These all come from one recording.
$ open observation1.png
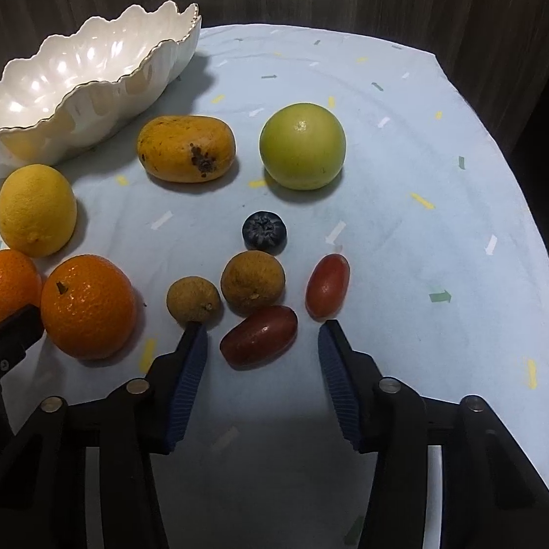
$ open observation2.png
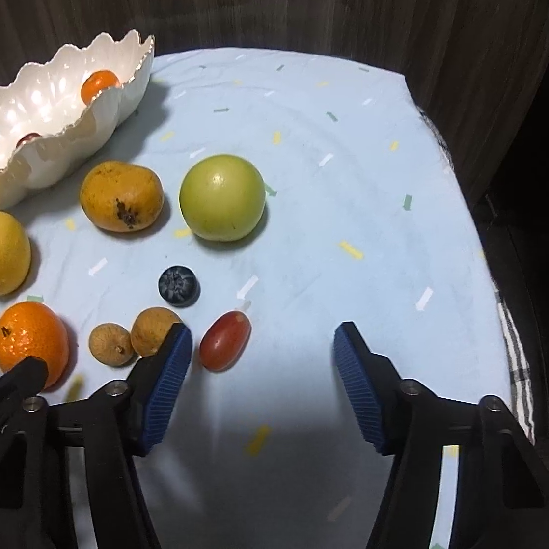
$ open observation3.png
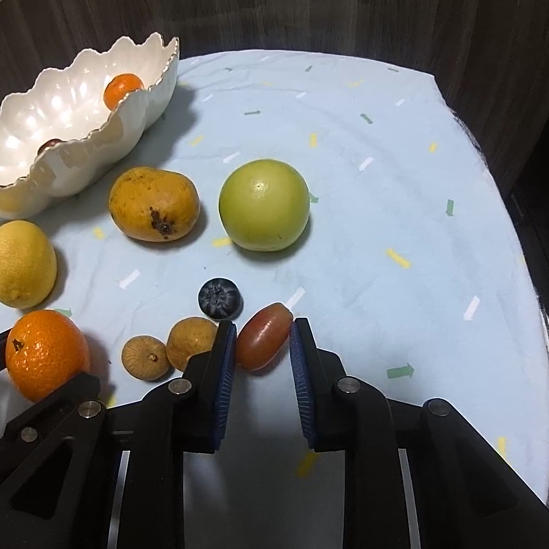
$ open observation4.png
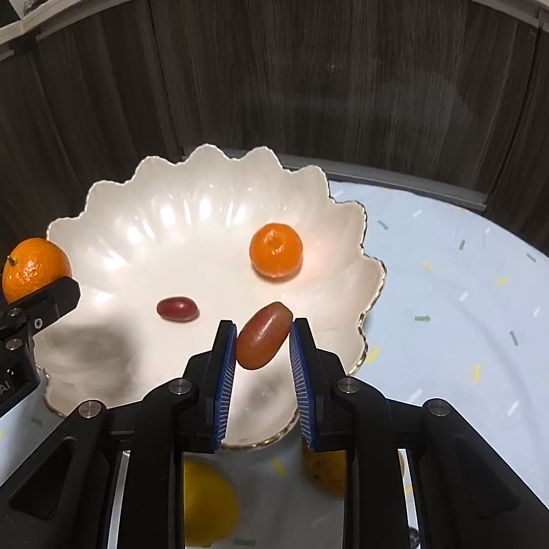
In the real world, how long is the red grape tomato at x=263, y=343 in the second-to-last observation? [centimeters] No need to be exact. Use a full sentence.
The longest side of the red grape tomato at x=263, y=343 in the second-to-last observation is approximately 3 cm.

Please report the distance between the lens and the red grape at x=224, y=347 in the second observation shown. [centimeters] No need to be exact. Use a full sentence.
Along the camera's viewing axis, the red grape at x=224, y=347 in the second observation shown is 13 cm out.

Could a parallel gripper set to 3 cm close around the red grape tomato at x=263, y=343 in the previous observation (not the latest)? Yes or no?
Yes.

